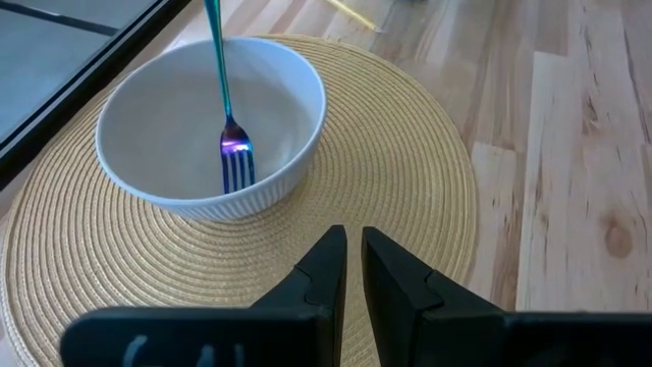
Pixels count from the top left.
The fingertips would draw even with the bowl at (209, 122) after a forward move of 18 cm.
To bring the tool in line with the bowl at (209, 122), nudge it left.
